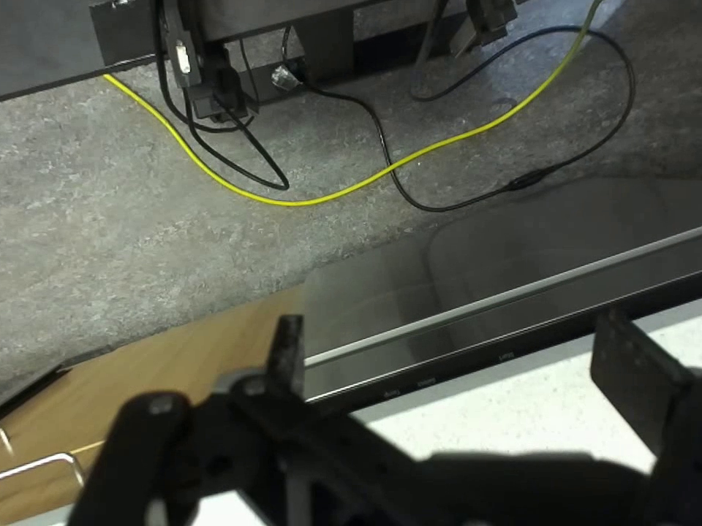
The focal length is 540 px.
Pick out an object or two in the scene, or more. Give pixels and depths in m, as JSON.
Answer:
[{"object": "dishwasher", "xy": [530, 248], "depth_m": 0.688}]

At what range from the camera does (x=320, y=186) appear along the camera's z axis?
1.23 m

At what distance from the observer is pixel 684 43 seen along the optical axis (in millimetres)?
1168

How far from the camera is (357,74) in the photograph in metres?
1.16

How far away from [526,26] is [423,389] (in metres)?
1.03

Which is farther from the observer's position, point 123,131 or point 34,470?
point 123,131

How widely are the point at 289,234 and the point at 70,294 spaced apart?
0.56 meters

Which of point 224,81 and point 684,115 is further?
point 684,115

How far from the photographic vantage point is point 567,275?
0.53m

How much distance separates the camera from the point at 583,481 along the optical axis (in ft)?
0.30

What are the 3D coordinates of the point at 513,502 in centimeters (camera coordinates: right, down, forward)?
(2.6, 3.8, 8.5)

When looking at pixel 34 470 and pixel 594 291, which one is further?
pixel 34 470

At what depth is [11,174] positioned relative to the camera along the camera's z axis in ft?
4.08

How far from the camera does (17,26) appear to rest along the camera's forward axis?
41.6cm

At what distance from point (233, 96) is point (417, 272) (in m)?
0.42

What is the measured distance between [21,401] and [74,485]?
59.6cm

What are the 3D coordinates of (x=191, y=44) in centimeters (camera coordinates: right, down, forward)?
(-11.4, -15.7, 38.3)

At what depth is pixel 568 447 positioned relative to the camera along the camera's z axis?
15.27 inches
